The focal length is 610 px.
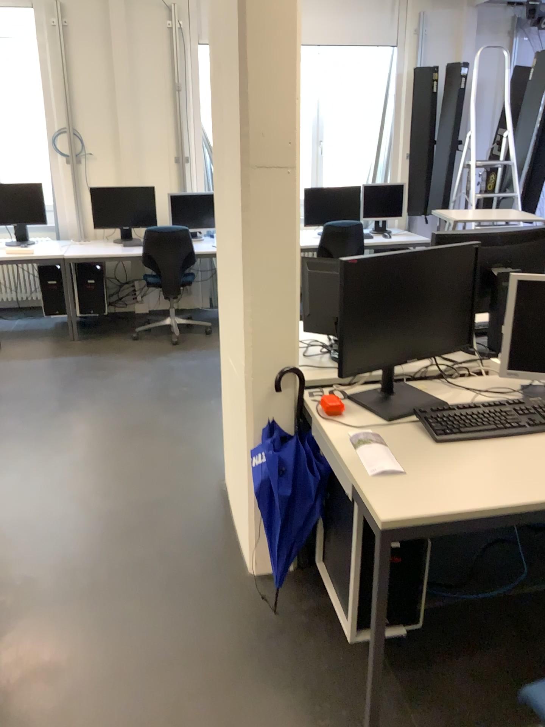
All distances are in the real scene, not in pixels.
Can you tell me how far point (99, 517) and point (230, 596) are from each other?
0.78 m

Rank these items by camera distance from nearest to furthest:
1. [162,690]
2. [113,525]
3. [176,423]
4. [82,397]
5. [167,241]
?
[162,690], [113,525], [176,423], [82,397], [167,241]

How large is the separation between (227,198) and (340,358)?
0.61m

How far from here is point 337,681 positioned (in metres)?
1.85

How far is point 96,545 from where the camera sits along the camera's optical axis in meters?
2.48

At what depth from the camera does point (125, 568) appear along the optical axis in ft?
7.70

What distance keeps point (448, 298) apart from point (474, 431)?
47 centimetres

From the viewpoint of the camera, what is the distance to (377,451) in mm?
1694

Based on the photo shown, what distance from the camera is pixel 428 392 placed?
2.06 metres

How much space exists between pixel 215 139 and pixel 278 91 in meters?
0.23

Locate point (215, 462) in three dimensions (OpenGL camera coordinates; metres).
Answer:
(-0.29, -0.55, -3.12)

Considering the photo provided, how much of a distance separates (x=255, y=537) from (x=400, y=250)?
1.24m

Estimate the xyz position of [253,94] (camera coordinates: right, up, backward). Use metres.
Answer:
(-0.06, 0.77, -1.79)

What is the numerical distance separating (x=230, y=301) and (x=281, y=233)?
0.93 ft

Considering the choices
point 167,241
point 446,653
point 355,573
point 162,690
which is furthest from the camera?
point 167,241

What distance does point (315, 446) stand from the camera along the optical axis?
6.69ft

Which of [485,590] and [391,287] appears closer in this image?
[391,287]

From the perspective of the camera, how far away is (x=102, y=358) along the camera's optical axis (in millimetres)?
4656

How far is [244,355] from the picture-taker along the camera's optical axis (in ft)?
6.77

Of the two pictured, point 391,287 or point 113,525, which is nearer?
point 391,287

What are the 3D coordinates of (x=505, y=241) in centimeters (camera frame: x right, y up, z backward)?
(97, 47, -252)

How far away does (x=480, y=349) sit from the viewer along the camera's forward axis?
2350 mm

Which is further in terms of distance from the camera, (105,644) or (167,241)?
(167,241)
